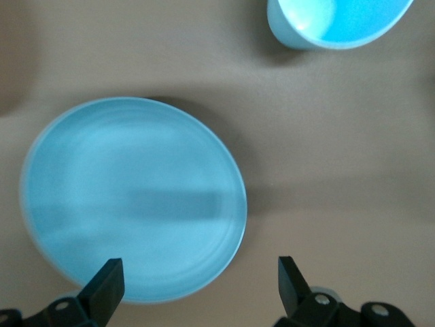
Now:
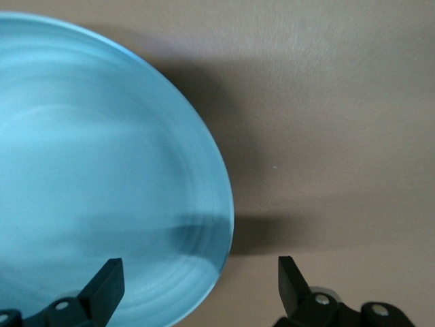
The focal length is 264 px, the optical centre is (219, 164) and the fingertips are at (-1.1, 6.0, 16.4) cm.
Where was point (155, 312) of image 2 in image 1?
[189, 280]
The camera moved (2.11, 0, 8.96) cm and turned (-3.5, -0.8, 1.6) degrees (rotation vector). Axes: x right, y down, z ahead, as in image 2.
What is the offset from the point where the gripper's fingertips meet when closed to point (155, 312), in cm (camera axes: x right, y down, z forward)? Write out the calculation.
Same point in image 1: (189, 280)
Lens distortion: small
With the camera's turn undone = (189, 280) rotated by (3.5, 0.8, -1.6) degrees = (196, 262)
Parallax in y = 262 - 312 = -50 px
Pixels from centre = 262 - 164 = 98 px
Depth = (focal length * move down - pixels from centre * move ahead) / parallax = (264 * 0 - 98 * 8.96) / (-50) = (0 - 878.08) / (-50) = -878.08 / (-50) = 17.6 cm
Right of the camera = (x - centre x) * depth / focal length = (155 - 219) * 17.6 / 264 = -4.3 cm
Down from the camera = (y - centre y) * depth / focal length = (312 - 164) * 17.6 / 264 = 9.9 cm
Offset = (right, down, depth) - fingertips = (-4.3, 9.9, 17.6) - (-1.1, 6.0, 16.4) = (-3.2, 3.9, 1.2) cm
Between the fingers? no
